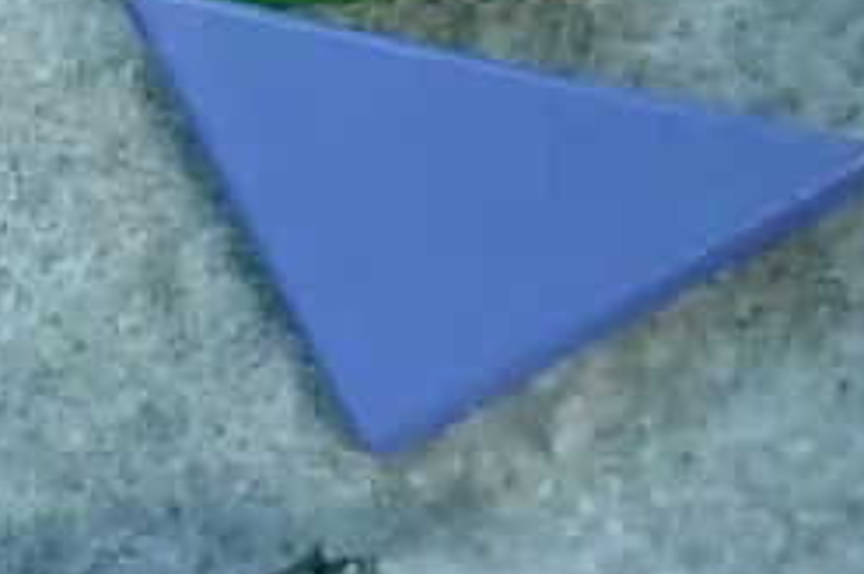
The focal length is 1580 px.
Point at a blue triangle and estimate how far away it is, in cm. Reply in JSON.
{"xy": [459, 218], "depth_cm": 12.7}
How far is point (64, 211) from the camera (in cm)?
14.2
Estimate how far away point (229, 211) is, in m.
0.14
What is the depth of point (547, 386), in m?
0.13
